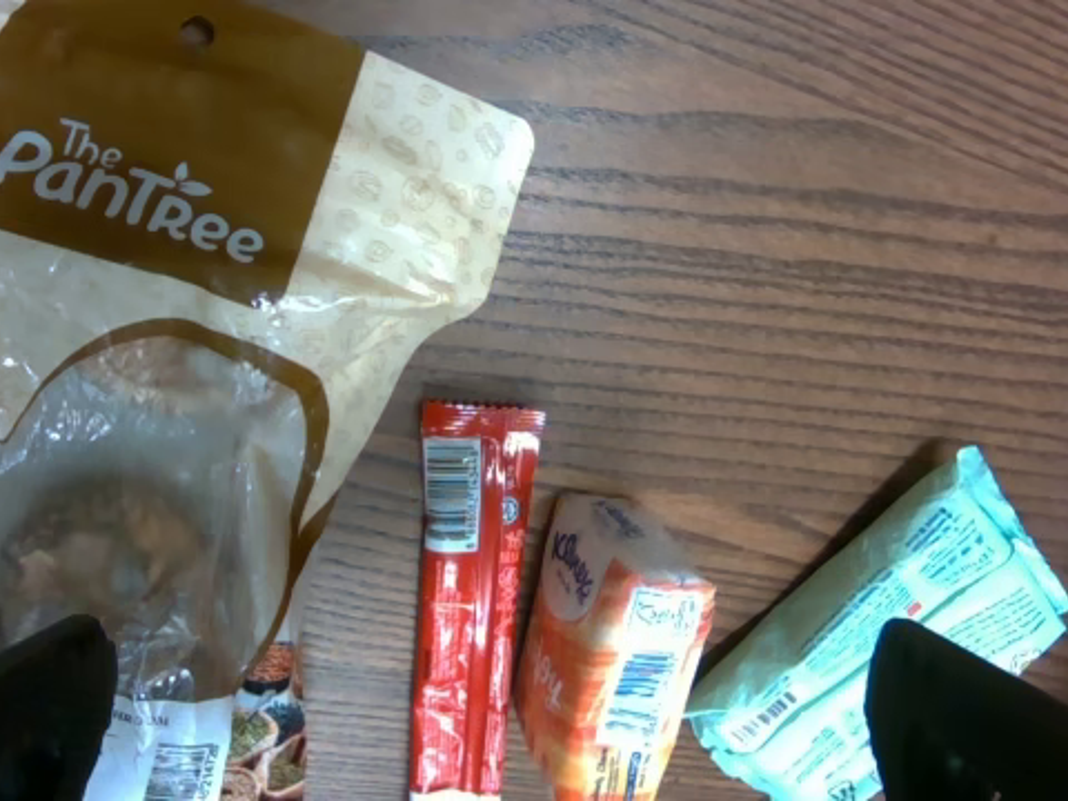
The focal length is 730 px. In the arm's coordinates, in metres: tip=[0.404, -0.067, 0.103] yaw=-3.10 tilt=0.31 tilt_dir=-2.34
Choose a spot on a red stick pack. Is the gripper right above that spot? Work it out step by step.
Red stick pack: at (477, 437)
Spot straight below the gripper: (387, 430)
Error right in the image ≈ 0.024 m
Error up in the image ≈ -0.001 m
Image right, in the arm's axes = (cos(yaw), sin(yaw)) = (cos(-3.10), sin(-3.10)) = (-0.999, -0.042)
Image up, in the arm's axes = (-sin(yaw), cos(yaw)) = (0.042, -0.999)
Move = error right * image right + error up * image up = 0.024 * (-0.999, -0.042) + (-0.001) * (0.042, -0.999) = (-0.024, 0.000) m
Goal = tip + move = (0.404, -0.067) + (-0.024, 0.000) = (0.380, -0.067) m
Distance to move = sqrt((-0.024)^2 + 0.000^2) = 0.024 m
Lined up (within 0.02 m)? 0.024 >= 0.02, so no
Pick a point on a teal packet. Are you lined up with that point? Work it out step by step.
Teal packet: at (942, 568)
Spot straight below the gripper: (387, 430)
Error right in the image ≈ 0.169 m
Error up in the image ≈ -0.047 m
Image right, in the arm's axes = (cos(yaw), sin(yaw)) = (cos(-3.10), sin(-3.10)) = (-0.999, -0.042)
Image up, in the arm's axes = (-sin(yaw), cos(yaw)) = (0.042, -0.999)
Move = error right * image right + error up * image up = 0.169 * (-0.999, -0.042) + (-0.047) * (0.042, -0.999) = (-0.171, 0.040) m
Goal = tip + move = (0.404, -0.067) + (-0.171, 0.040) = (0.233, -0.027) m
Distance to move = sqrt((-0.171)^2 + 0.040^2) = 0.176 m
Lined up (within 0.02 m)? 0.176 >= 0.02, so no
